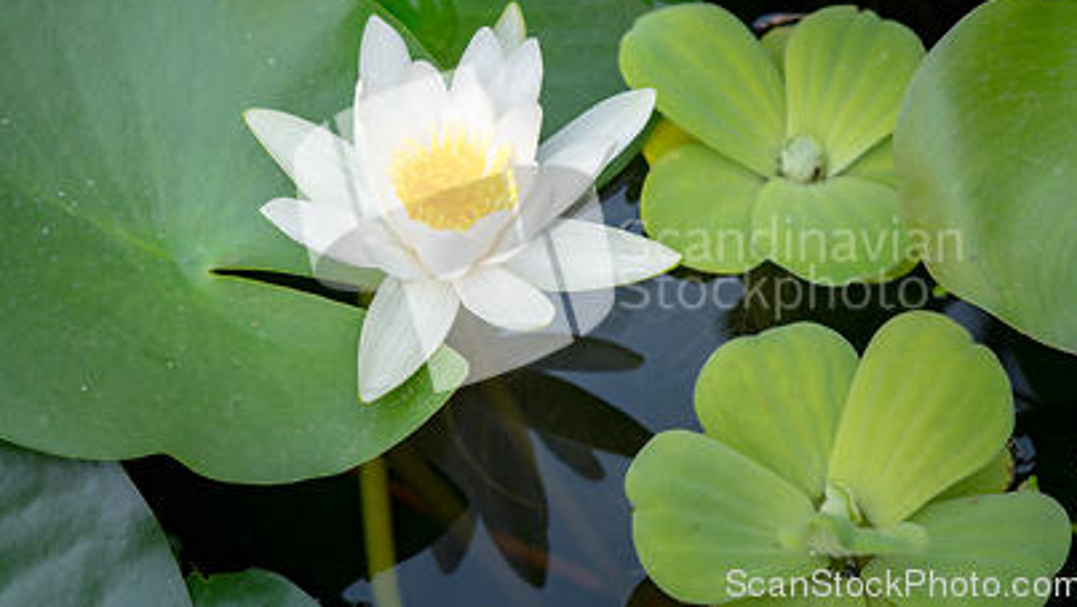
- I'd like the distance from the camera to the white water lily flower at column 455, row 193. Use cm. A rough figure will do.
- approximately 26 centimetres
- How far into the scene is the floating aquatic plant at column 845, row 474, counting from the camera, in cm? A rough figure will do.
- approximately 26 centimetres
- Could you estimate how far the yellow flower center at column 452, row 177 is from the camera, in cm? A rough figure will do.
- approximately 26 centimetres
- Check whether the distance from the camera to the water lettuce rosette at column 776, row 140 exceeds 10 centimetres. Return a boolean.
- true
